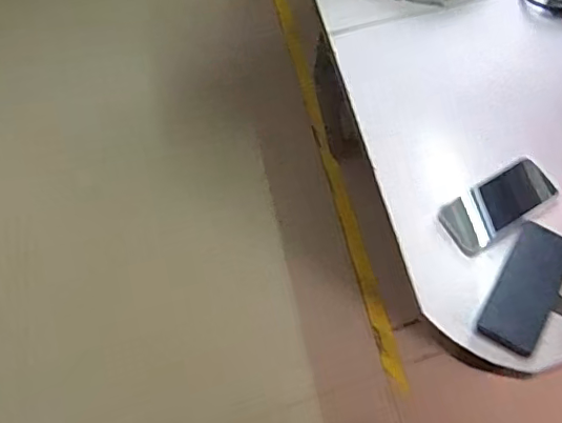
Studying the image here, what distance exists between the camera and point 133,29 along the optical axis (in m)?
2.23

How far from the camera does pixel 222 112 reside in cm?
211.9

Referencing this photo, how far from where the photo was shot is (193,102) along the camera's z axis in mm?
2156

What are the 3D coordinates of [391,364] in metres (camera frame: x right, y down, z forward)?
(0.271, 0.360, 1.418)

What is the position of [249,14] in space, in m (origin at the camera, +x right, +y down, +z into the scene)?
(-0.110, -0.761, 2.262)

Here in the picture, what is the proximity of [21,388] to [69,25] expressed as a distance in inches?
46.84

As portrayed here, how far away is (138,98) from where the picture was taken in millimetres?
2187

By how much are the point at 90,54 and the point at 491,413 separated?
1749 mm

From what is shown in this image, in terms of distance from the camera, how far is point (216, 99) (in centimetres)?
214.8

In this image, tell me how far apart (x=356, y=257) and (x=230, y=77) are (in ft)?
3.15

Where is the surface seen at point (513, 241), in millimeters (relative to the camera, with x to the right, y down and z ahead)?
(312, 42, 748)

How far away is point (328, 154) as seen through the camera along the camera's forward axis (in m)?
1.68

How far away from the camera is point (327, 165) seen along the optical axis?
166.0cm

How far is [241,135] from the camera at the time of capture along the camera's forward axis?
2032 mm

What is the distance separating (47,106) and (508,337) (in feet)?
5.96

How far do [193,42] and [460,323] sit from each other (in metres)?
1.80

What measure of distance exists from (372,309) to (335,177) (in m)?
0.39

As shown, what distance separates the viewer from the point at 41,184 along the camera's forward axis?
2.00 meters
